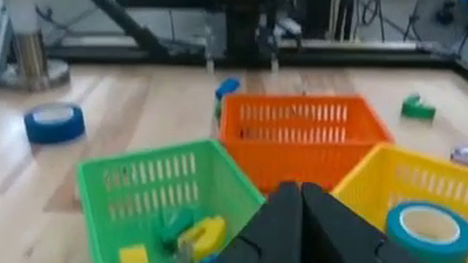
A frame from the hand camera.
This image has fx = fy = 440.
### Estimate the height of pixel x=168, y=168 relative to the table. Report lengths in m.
0.040 metres

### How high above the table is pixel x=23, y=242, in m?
0.000 metres

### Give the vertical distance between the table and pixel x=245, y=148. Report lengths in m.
0.050 metres

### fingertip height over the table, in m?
0.168 metres

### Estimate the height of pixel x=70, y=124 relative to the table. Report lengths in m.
0.018 metres

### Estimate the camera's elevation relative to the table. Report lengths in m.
0.232 metres

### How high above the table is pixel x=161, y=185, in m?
0.026 metres

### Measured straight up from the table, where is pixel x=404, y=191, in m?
0.024 metres

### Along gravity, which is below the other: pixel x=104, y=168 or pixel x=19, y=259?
pixel x=19, y=259

